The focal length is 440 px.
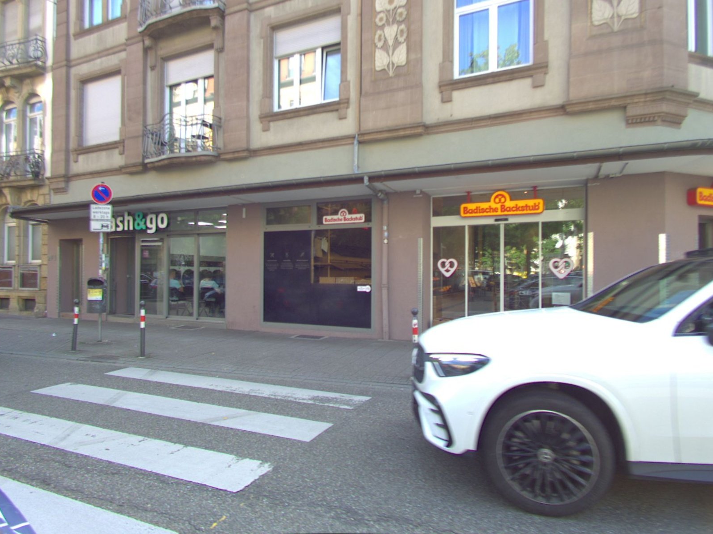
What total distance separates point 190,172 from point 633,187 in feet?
31.8

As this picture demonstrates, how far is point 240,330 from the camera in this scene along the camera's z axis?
10.5 m

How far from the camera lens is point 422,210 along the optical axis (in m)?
8.80

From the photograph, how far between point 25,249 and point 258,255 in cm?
982

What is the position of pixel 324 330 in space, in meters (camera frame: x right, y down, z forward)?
(-0.70, 1.34, 9.59)

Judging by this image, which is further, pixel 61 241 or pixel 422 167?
pixel 61 241

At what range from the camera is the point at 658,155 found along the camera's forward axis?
649cm

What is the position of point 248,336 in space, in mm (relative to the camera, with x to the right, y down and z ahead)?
(-2358, 1486, 9623)

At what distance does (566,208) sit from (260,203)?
252 inches

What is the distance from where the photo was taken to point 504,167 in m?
7.21

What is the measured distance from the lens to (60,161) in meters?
13.3

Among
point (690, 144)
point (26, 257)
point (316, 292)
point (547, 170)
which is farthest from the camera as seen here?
point (26, 257)

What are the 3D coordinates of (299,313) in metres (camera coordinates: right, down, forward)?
(-1.28, 1.02, 9.84)

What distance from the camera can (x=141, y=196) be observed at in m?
10.2

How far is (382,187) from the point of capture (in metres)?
8.66

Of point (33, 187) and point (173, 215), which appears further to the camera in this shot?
point (33, 187)

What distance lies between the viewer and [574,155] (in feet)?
22.2

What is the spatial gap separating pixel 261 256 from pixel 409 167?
434cm

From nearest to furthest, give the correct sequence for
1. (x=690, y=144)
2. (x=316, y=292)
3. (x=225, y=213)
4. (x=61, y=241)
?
(x=690, y=144) < (x=316, y=292) < (x=225, y=213) < (x=61, y=241)

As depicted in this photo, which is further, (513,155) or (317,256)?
(317,256)

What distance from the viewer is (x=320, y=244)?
10063 mm

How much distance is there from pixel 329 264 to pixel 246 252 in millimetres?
2030

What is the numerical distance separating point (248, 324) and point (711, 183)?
9.23 m
